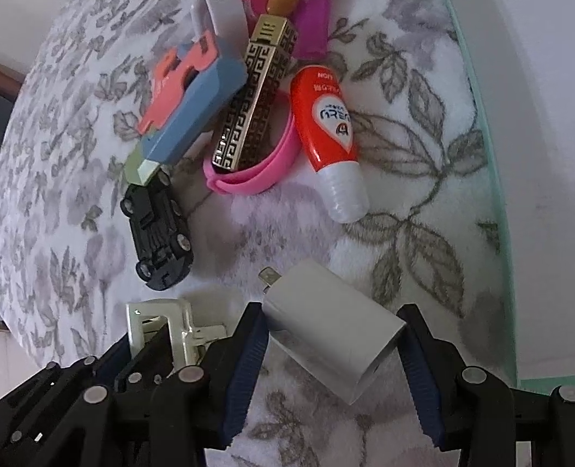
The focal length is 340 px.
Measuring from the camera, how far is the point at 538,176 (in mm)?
111

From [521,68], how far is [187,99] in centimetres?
16.0

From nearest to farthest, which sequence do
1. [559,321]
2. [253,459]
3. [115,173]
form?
[559,321]
[253,459]
[115,173]

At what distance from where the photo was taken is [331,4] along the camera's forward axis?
17.5 cm

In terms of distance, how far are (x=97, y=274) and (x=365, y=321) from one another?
0.23m

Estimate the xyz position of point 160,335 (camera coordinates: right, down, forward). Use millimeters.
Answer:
(-68, 54, 165)

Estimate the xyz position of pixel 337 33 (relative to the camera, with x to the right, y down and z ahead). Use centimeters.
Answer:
(2.6, -11.6, 16.9)

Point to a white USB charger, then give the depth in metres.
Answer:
(334, 346), 0.097 metres

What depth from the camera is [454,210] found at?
130mm

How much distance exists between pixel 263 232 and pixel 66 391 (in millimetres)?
138

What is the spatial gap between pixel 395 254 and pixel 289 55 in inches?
4.40

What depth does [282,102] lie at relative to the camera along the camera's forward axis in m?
0.17

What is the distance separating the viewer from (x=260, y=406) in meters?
0.16

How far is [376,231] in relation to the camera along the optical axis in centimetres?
14.5

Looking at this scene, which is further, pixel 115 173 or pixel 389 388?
pixel 115 173

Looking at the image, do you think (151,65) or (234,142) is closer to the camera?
(234,142)

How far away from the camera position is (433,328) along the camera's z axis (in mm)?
128

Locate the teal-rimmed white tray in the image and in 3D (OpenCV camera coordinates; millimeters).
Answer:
[502,186], at (89, -19, 118)

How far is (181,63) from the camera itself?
5.88 inches
